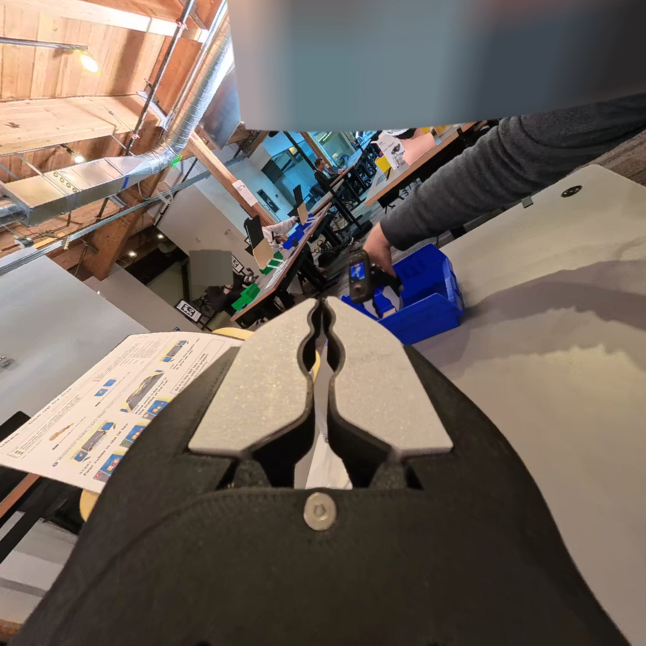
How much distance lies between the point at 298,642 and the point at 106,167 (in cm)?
445.6

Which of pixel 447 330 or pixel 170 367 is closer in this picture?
pixel 170 367

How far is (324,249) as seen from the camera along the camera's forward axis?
462.5cm

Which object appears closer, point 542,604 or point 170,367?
point 542,604

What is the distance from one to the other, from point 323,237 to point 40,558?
5.306 metres

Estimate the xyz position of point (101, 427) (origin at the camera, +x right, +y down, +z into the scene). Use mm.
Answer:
(-325, 153, 398)

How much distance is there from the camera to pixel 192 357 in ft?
1.614

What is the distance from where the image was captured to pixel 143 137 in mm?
4076

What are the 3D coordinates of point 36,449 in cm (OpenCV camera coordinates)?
(-41.4, 18.2, 39.1)

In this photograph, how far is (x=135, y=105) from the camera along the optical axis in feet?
11.776

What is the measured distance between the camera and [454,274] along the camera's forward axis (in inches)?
24.20

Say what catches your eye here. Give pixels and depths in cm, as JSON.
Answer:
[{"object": "table", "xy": [545, 402], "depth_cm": 34.8}, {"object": "instruction sheet", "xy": [115, 395], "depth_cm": 44.5}]

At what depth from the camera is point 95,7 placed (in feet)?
6.851

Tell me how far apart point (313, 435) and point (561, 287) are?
0.545 m

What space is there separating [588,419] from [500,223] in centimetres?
53.8

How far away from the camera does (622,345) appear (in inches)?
13.07

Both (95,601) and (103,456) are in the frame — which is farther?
(103,456)

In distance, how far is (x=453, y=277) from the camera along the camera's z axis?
0.607 metres
